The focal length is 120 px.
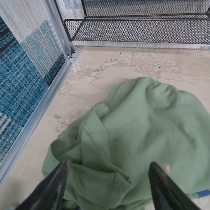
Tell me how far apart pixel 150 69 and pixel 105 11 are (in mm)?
197

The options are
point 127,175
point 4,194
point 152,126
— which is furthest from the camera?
point 4,194

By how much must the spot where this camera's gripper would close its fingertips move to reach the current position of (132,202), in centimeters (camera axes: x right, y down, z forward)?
(3.0, 5.3, 3.8)

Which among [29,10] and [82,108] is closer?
[82,108]

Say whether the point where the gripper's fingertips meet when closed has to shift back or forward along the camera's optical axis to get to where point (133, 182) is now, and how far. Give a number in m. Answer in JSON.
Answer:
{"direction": "forward", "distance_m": 0.040}

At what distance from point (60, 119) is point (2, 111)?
0.134 meters

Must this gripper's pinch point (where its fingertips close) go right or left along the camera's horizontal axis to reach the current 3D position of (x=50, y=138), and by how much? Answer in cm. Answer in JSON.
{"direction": "left", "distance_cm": 11.3}

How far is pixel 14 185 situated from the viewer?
0.210 metres

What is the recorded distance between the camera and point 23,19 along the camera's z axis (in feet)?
0.952

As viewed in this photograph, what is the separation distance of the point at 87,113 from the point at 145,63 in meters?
0.212

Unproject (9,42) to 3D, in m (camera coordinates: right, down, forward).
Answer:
(-0.215, -0.132, 0.268)

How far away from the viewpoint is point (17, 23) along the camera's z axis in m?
0.276

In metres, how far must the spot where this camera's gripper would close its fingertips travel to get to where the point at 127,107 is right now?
0.085

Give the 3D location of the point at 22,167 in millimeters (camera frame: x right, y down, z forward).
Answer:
(-153, 108, 225)

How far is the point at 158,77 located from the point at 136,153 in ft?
0.716

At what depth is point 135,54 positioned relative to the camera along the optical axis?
0.361m

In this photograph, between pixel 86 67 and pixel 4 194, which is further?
pixel 86 67

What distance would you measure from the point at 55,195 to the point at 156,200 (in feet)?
0.226

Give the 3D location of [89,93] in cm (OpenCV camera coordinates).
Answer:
(-4.0, -2.7, 29.9)

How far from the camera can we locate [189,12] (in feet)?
0.927

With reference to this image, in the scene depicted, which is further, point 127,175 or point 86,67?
point 86,67

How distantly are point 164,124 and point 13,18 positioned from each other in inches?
14.65

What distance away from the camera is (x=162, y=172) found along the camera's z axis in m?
0.079

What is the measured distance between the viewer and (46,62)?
0.380 metres

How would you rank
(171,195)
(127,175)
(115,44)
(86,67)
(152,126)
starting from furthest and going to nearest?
(115,44) → (86,67) → (152,126) → (127,175) → (171,195)

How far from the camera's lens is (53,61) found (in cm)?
41.1

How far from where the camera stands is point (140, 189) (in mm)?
134
